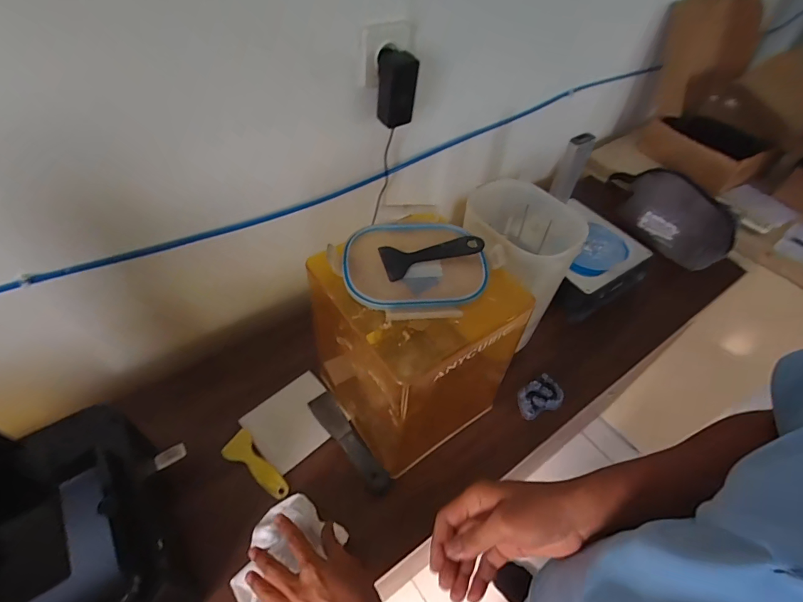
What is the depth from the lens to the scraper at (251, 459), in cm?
63.1
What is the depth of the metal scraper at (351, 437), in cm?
66.1
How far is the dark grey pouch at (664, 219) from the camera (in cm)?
100.1
